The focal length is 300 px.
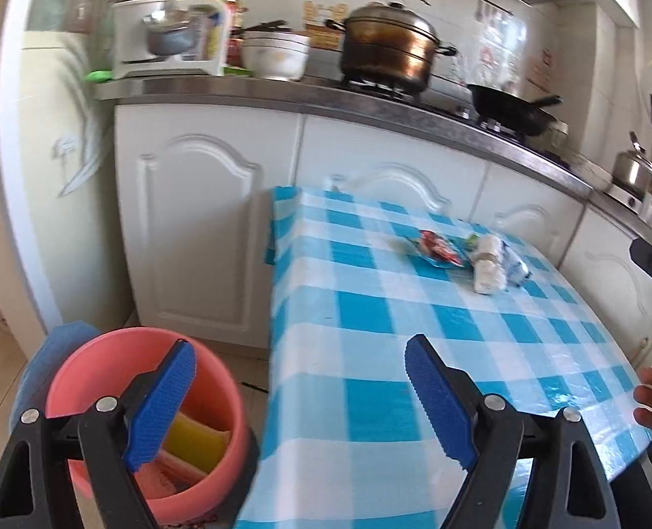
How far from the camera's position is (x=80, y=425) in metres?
0.050

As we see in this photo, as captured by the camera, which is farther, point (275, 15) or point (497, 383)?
point (275, 15)

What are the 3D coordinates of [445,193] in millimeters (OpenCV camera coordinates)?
(263, -153, 611)

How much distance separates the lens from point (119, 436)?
5.5 centimetres

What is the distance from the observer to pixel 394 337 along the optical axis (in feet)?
0.899

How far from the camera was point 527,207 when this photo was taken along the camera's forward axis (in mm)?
635

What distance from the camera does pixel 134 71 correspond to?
0.415 metres

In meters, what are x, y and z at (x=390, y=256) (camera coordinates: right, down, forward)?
(0.090, -0.011, 0.411)

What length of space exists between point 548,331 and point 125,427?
18.49 inches

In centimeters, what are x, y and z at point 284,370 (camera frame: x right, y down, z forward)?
(-3.3, 8.6, 23.3)

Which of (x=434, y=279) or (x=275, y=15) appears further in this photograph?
(x=275, y=15)

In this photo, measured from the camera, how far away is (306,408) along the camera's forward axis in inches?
7.57

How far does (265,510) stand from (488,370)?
0.236 m

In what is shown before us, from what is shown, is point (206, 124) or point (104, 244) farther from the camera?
point (104, 244)

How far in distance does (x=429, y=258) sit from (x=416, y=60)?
0.527m

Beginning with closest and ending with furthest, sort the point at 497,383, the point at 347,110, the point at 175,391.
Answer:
1. the point at 175,391
2. the point at 497,383
3. the point at 347,110

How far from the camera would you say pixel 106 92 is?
416 millimetres

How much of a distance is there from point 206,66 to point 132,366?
20.20 inches

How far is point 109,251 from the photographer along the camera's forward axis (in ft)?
2.222

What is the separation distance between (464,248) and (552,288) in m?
0.209

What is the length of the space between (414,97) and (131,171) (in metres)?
0.747

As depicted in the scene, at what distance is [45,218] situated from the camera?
0.404 m

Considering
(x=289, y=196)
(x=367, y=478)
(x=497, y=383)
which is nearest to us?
(x=367, y=478)
